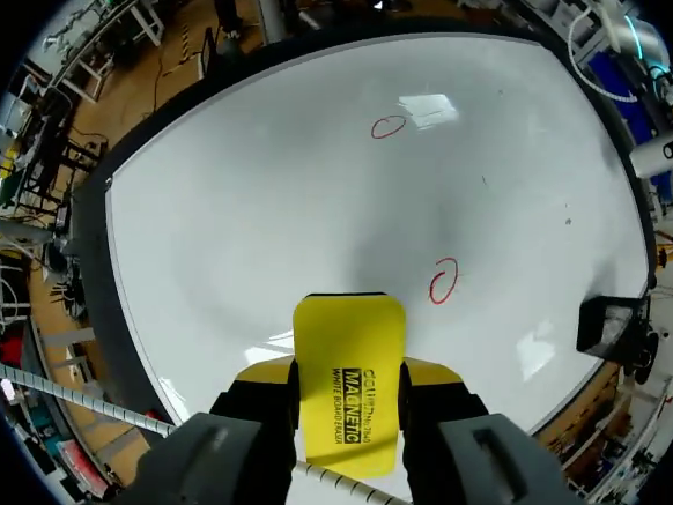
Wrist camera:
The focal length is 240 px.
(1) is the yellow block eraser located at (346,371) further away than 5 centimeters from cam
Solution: yes
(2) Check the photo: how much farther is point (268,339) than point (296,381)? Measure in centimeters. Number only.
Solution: 11.8
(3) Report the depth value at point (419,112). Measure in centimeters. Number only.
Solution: 21.9
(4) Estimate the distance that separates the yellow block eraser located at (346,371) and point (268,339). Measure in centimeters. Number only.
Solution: 13.7
